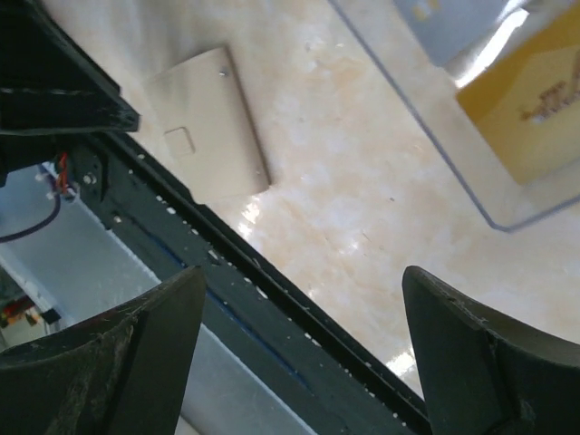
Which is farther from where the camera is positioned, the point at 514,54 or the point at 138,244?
the point at 138,244

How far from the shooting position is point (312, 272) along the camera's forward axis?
0.322 meters

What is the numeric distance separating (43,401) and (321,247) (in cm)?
25.0

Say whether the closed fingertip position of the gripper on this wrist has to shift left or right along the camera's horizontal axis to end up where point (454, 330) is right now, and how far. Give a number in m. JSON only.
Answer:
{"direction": "right", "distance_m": 0.036}

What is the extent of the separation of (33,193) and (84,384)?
642mm

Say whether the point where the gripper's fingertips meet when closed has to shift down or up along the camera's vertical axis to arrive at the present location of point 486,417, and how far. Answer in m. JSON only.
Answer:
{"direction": "down", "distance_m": 0.020}

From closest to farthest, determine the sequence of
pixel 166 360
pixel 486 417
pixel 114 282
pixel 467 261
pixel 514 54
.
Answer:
pixel 486 417
pixel 166 360
pixel 514 54
pixel 467 261
pixel 114 282

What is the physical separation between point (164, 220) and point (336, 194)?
22.1 cm

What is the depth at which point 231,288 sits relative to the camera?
1.319ft

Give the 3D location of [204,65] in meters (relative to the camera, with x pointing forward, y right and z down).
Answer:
(0.276, -0.059, -0.105)

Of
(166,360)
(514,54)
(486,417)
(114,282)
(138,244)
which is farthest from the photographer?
(114,282)

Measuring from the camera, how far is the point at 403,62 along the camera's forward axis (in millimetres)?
208

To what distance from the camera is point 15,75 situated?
8.56 inches

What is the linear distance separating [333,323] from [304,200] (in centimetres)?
11.6

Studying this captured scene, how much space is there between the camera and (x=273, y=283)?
14.29 inches

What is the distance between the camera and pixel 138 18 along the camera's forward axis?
31.8 cm

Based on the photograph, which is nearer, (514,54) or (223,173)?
(514,54)

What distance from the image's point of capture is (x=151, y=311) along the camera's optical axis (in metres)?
0.101

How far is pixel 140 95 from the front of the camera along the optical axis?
14.09 inches

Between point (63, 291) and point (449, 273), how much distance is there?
0.691 metres

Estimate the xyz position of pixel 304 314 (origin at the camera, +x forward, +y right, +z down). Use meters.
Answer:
(0.354, 0.014, 0.087)

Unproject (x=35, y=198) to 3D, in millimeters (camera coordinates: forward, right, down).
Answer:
(610, -382, -28)

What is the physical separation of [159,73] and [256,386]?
1.116 feet

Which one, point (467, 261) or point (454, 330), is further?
point (467, 261)

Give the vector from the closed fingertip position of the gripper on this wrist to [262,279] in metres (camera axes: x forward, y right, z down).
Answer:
(0.221, -0.031, 0.037)

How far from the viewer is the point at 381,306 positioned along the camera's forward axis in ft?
0.955

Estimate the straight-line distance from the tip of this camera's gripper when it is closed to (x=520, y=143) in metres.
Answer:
0.117
